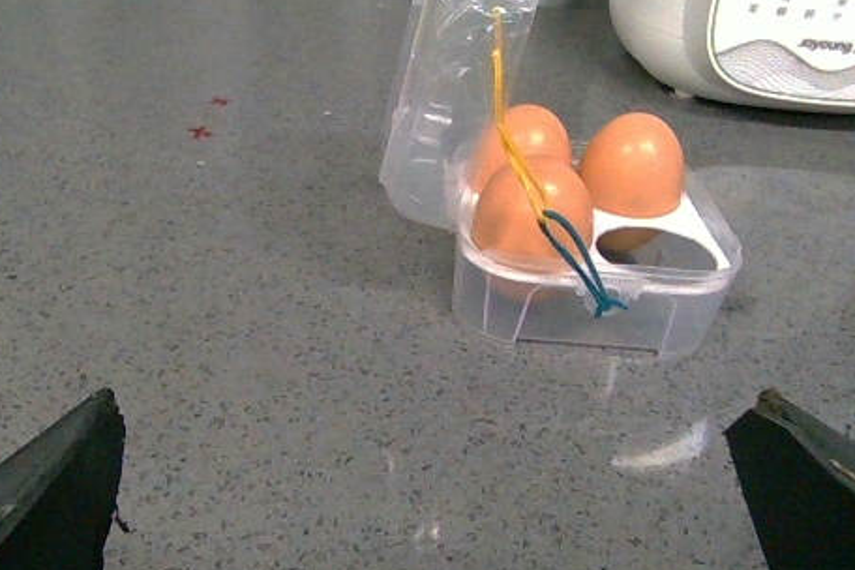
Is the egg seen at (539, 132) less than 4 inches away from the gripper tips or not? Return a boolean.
False

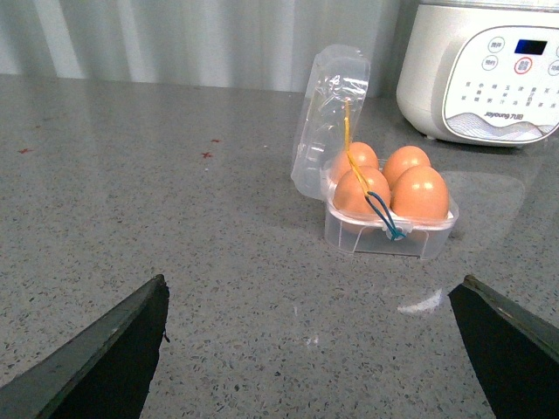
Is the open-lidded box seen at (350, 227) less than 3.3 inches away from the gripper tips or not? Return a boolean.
False

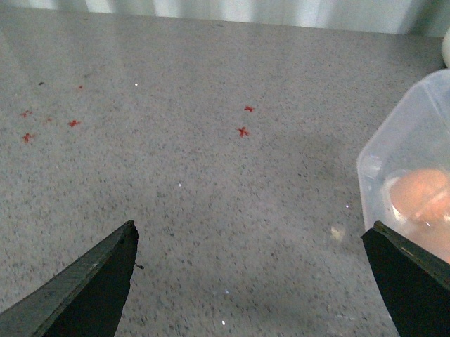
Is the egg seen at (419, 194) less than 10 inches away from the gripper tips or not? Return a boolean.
True

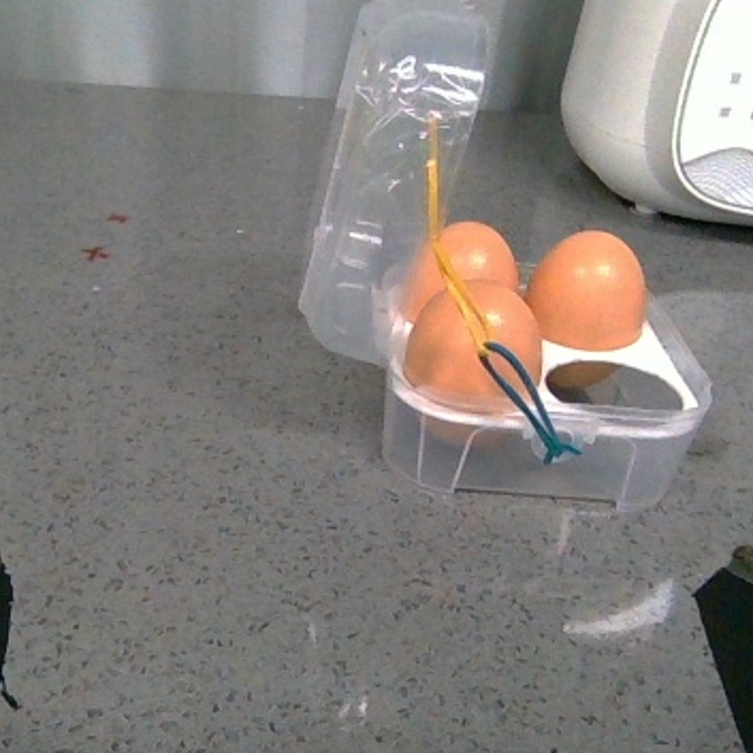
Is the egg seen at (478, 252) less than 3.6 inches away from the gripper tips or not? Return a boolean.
False

